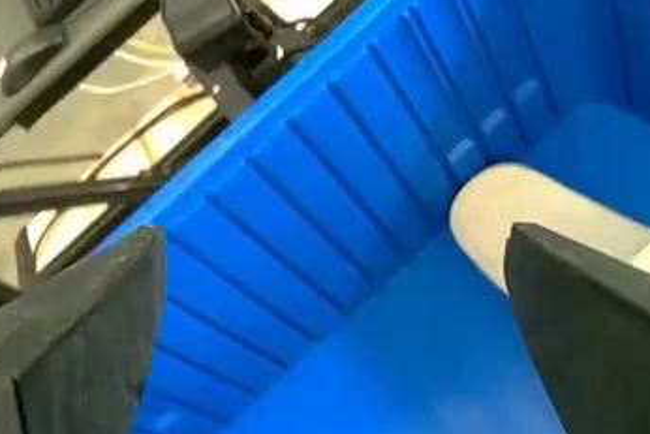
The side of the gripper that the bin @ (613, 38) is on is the right.
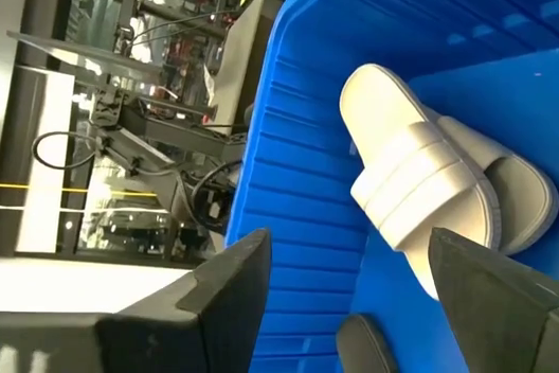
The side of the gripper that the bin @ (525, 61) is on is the right.
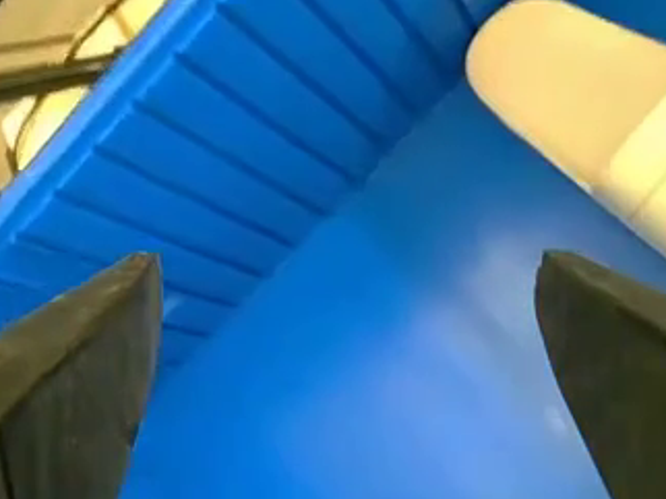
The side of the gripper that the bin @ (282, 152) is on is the left.
